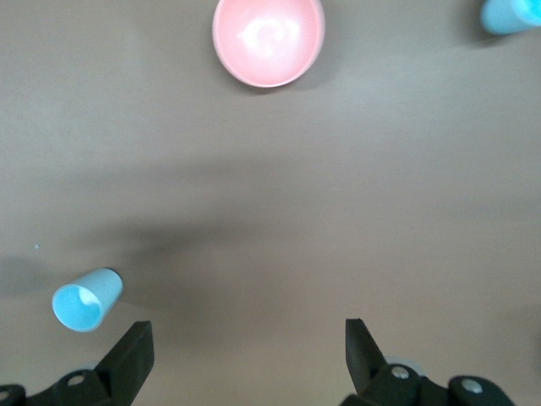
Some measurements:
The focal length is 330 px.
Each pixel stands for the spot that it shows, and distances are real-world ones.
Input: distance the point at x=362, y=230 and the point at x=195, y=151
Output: about 28.2 centimeters
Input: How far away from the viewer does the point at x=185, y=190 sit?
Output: about 51.0 centimeters
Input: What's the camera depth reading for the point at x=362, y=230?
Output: about 50.6 centimeters
